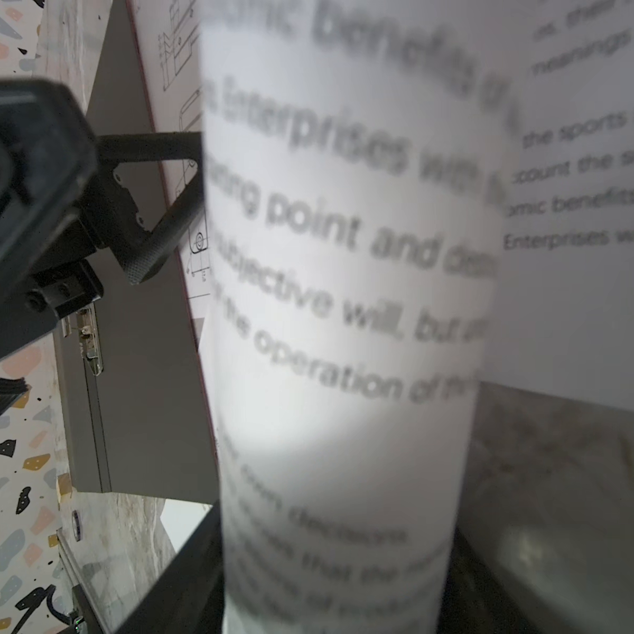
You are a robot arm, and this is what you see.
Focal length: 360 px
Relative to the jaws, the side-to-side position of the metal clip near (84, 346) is 0.24 m left.
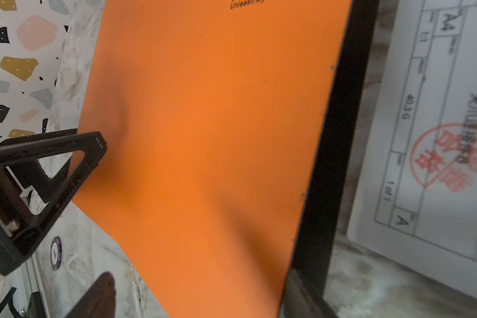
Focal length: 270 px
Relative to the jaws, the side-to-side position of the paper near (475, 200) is 0.09 m right.
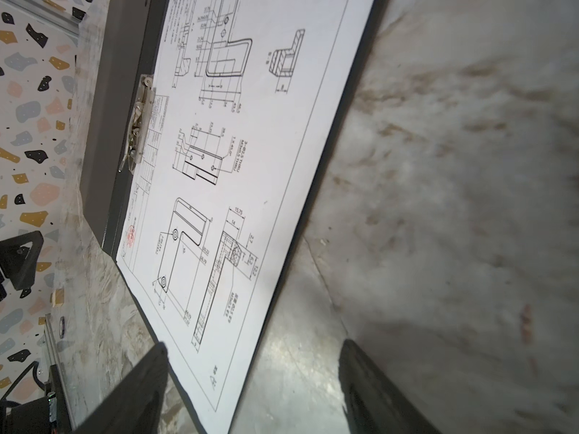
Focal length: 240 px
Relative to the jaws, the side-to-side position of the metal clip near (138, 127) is 0.12 m left.
